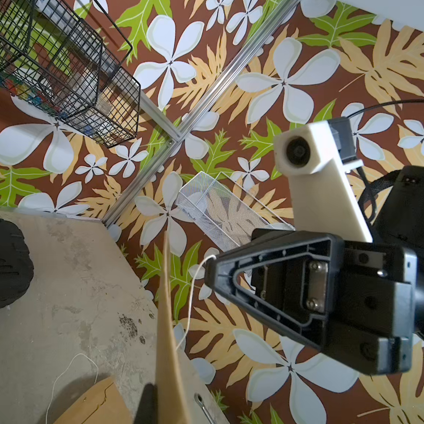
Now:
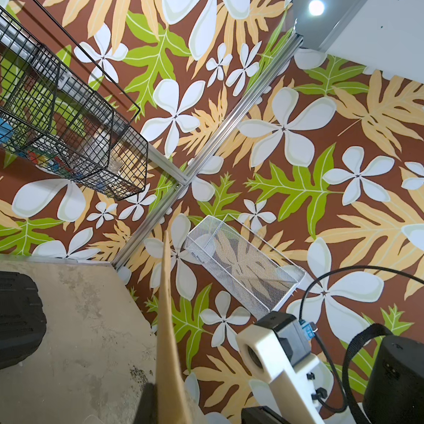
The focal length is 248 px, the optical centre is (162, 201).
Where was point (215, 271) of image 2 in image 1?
[206, 227]
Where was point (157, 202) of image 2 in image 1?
[149, 159]
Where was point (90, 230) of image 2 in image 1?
[79, 184]
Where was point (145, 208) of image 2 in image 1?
[136, 164]
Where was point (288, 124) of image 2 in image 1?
[288, 78]
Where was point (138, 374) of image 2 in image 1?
[127, 322]
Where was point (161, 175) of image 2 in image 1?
[154, 130]
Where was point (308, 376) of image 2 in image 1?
moved
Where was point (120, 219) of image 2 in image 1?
[110, 174]
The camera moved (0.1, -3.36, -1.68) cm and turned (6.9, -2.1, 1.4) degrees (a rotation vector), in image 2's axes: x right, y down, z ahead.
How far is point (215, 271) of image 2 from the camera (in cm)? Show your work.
Match in image 1: (206, 227)
Lens distortion: small, but non-square pixels can throw off triangulation
Depth by eye: about 61.6 cm
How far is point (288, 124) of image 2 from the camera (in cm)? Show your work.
Match in image 1: (288, 78)
Lens distortion: small, but non-square pixels can throw off triangulation
Depth by eye: about 72.4 cm
